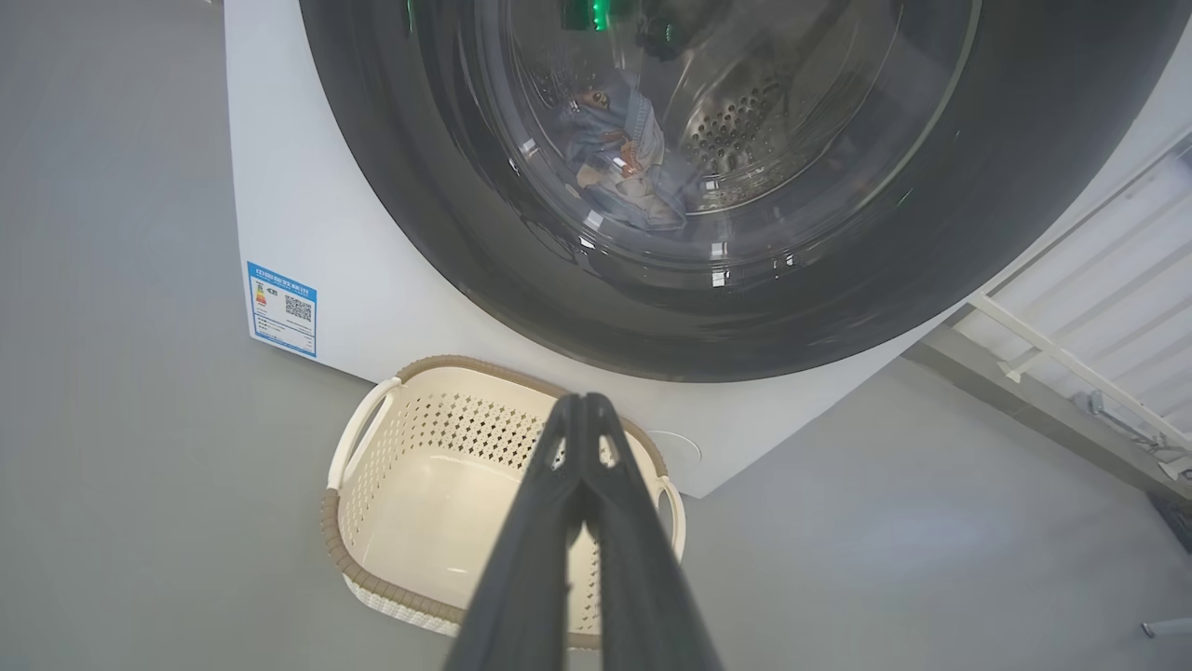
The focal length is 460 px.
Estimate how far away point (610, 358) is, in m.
0.38
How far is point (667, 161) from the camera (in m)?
0.38
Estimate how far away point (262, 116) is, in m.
0.31
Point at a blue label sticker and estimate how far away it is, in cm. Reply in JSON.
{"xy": [283, 301], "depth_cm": 43.1}
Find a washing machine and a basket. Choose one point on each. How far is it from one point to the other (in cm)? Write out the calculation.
Washing machine: pixel (664, 201), depth ≈ 39.8 cm
Basket: pixel (444, 427), depth ≈ 48.3 cm
Gap in the image plane ≈ 30.8 cm
Depth gap = 48.3 − 39.8 = 8.5 cm
Straight-line distance = √(gap in the image plane² + depth gap²) = √(30.8² + 8.5²) = 32.0 cm
